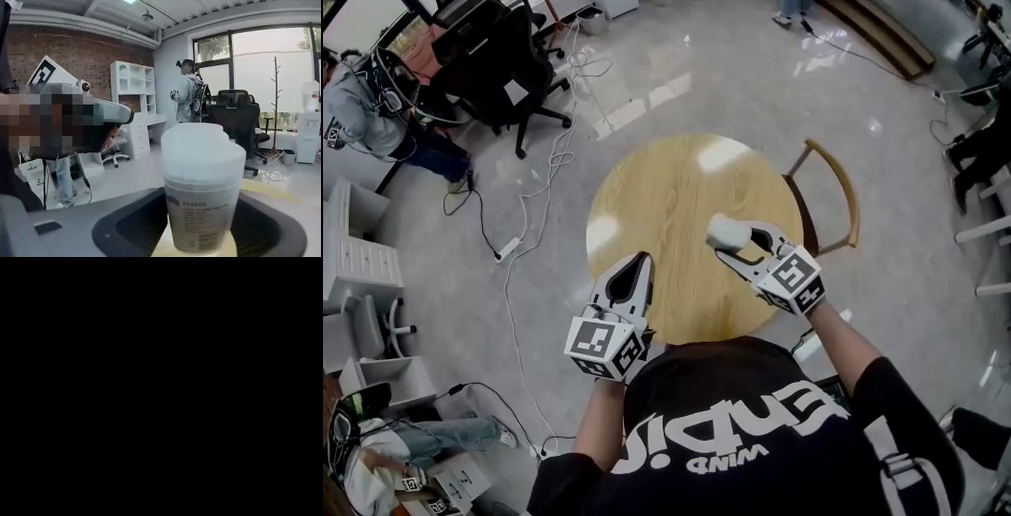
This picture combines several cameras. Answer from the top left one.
What's the camera depth reading for the spot at pixel [249, 174]?
Answer: Roughly 1.5 metres.
Determine whether the spot at pixel [203, 22] is positioned at a distance of less than 3.5 metres from the camera. Reply YES or NO.
Answer: YES.
What's the z-distance of the spot at pixel [289, 168] from the camera?
Answer: Roughly 1.3 metres.
How far into the scene is the spot at pixel [178, 13], counting from the camera?
Answer: Roughly 2.2 metres.
farther from camera: the spot at pixel [283, 141] or the spot at pixel [275, 193]?
Answer: The spot at pixel [283, 141].
The spot at pixel [270, 170] is how far from the camera?
Answer: Roughly 1.4 metres.
